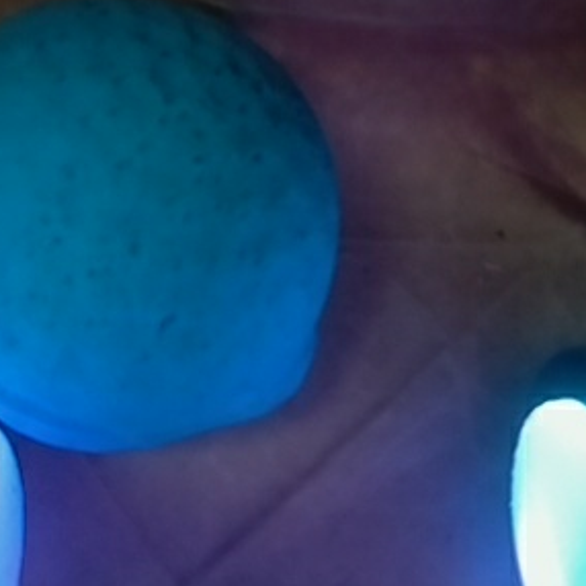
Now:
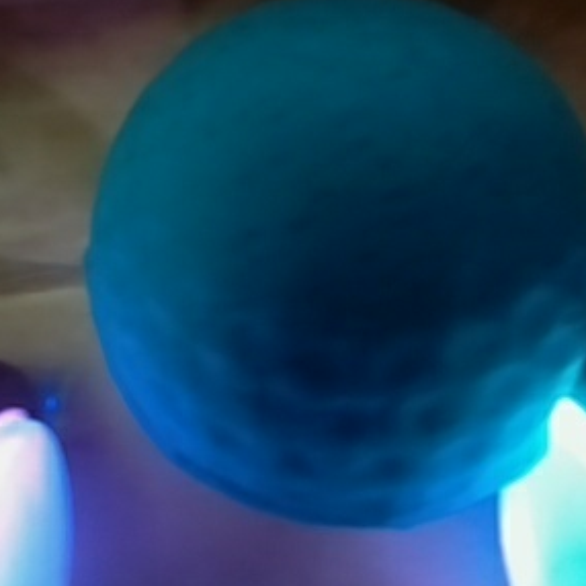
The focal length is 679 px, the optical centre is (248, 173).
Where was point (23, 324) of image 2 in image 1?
out of view
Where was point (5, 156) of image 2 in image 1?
out of view
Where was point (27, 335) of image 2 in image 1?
out of view
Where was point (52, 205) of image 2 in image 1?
out of view
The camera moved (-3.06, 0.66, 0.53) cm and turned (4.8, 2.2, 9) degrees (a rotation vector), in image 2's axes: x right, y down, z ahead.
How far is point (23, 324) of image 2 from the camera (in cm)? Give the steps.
Same point in image 1: out of view, so can't triangulate
Depth by eye ≈ 6.8 cm
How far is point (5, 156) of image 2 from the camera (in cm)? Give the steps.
Same point in image 1: out of view, so can't triangulate
Depth by eye ≈ 6.7 cm
